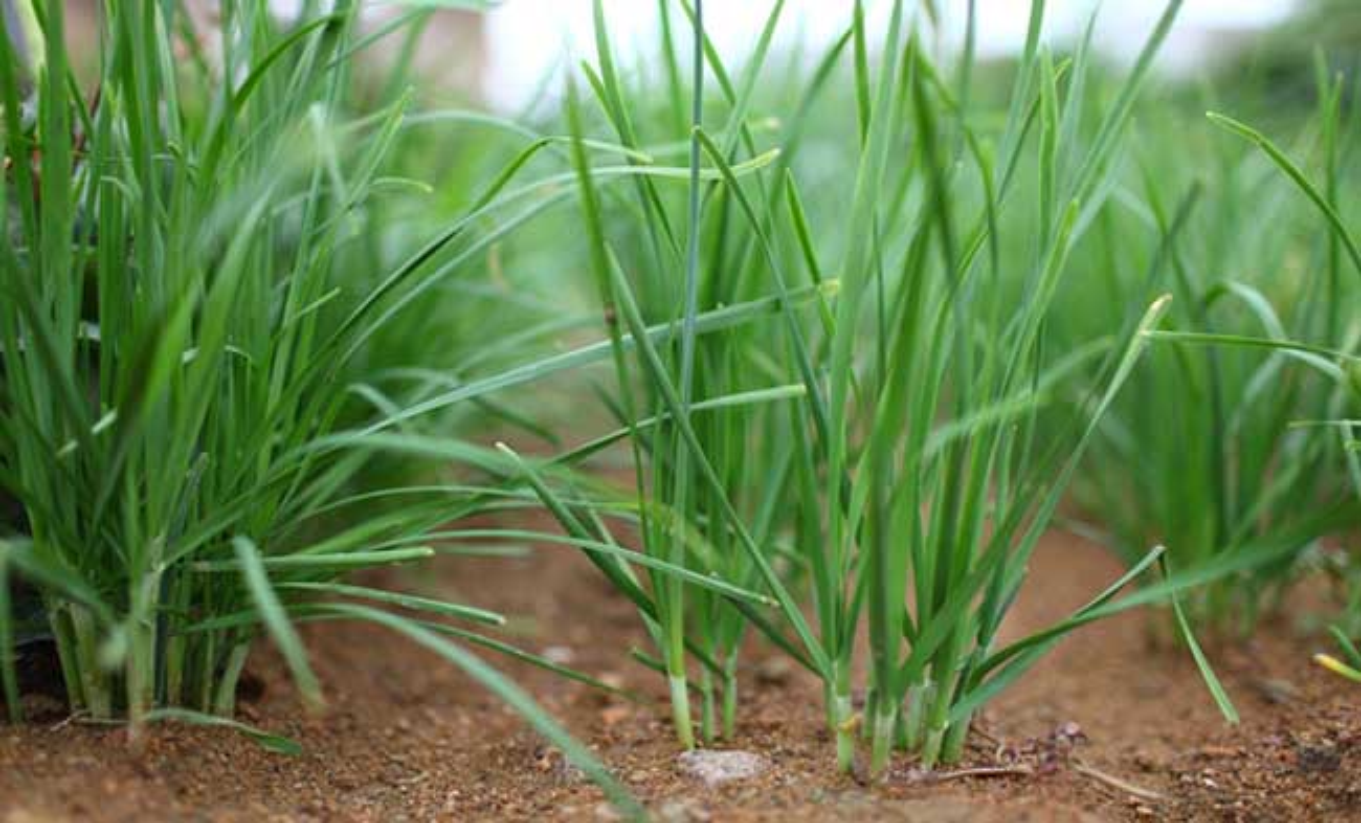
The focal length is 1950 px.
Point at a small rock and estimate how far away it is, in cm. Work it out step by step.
Position in the image: (721, 765)
Endpoints: (677, 761), (769, 765)
Apparent size = √((769 - 677)² + (765 - 761)²) = 92 px
Actual size ≈ 2.5 cm
Depth = focal length × actual size / apparent size = 1950 × 2.5 / 92 = 53.0 cm
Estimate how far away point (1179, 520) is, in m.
0.691
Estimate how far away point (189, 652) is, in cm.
53.4
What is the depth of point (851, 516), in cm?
50.5
